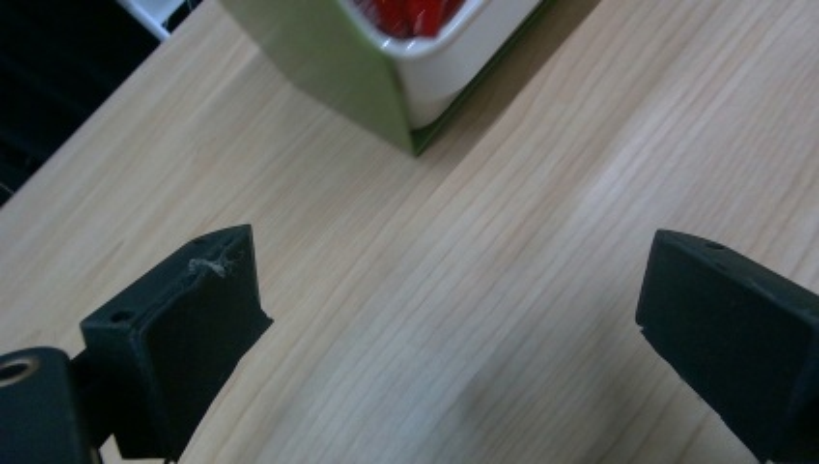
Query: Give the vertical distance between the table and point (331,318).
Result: 0.0 in
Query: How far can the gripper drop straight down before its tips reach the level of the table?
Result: 1.4 in
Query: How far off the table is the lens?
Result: 5.2 in
